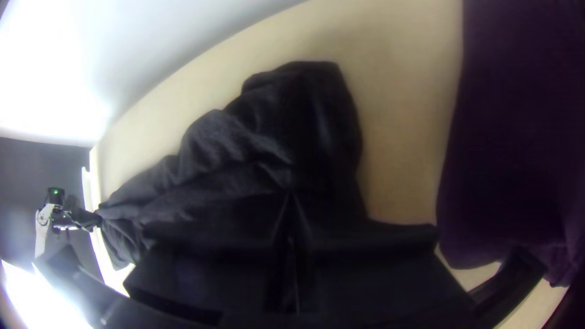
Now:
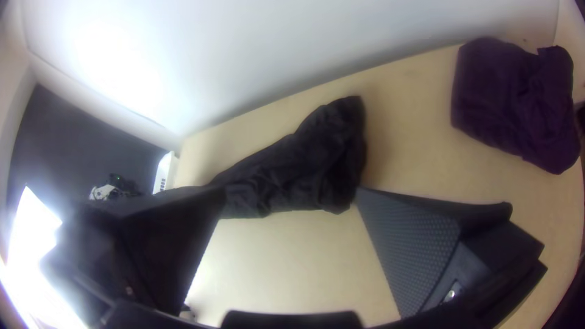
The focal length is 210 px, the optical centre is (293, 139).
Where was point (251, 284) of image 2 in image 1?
out of view
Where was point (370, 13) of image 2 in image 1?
out of view
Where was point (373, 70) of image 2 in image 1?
[242, 40]
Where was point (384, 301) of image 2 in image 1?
out of view
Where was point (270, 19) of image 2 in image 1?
out of view
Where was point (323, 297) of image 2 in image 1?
out of view
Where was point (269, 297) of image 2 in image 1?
out of view
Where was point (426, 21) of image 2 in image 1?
out of view
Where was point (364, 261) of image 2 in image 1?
out of view
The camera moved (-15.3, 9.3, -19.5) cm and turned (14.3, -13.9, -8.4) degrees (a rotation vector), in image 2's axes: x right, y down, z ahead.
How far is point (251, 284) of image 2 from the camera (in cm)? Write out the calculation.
Same point in image 1: out of view, so can't triangulate
Depth ≈ 36.4 cm
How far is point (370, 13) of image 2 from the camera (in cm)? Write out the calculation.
Same point in image 1: out of view, so can't triangulate
Depth ≈ 36.8 cm
